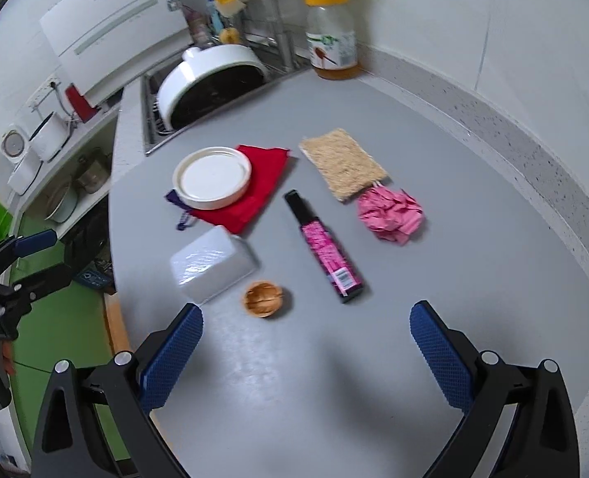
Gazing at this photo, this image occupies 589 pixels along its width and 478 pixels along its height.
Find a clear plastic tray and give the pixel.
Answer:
(212, 269)

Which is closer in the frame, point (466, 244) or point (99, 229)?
point (466, 244)

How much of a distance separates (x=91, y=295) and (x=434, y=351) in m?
1.72

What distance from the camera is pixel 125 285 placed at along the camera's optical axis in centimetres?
27.3

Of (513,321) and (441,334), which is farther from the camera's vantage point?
(513,321)

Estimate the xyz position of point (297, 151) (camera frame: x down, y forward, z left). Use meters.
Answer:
(-0.114, 0.319, -0.004)

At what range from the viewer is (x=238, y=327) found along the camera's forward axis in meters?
0.23

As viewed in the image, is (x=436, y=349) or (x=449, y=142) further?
(x=449, y=142)

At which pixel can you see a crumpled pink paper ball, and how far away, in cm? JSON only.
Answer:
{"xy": [391, 214], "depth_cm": 22.5}

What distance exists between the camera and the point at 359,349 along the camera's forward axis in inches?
7.72

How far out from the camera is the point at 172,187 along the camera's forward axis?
337 mm

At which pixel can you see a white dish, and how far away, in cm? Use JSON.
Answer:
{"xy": [212, 178], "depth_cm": 29.2}

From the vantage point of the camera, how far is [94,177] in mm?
1068

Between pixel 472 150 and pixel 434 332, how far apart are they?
31.3cm

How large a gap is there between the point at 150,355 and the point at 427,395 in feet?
0.68

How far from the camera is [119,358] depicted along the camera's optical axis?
0.211ft

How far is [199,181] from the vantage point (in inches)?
11.40

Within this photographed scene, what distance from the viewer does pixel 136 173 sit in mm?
383

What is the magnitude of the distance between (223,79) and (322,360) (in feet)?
1.78

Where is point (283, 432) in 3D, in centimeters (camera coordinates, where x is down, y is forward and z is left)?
(16.7, 17.2, 1.1)
